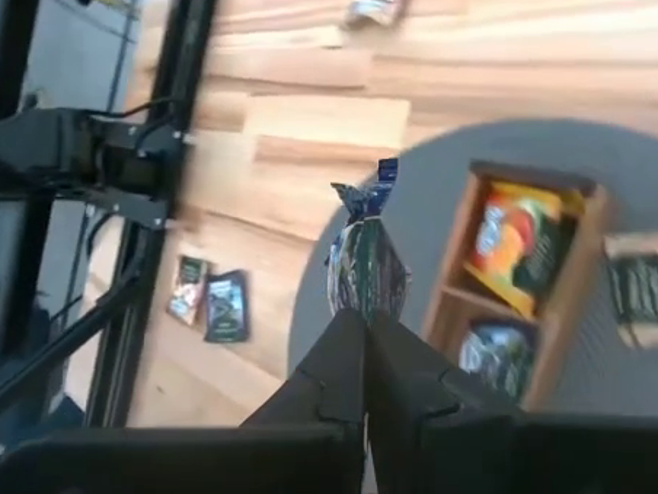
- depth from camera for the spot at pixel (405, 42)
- About 406 millimetres from the camera.
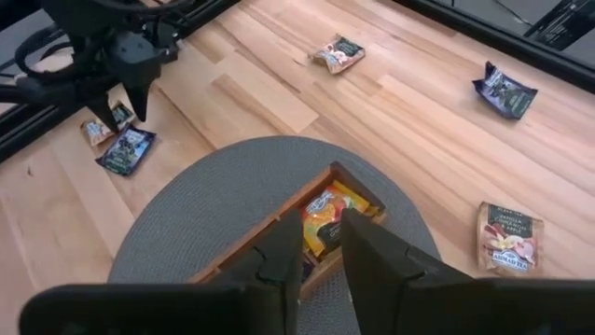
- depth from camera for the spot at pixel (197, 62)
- About 509 millimetres from the camera.
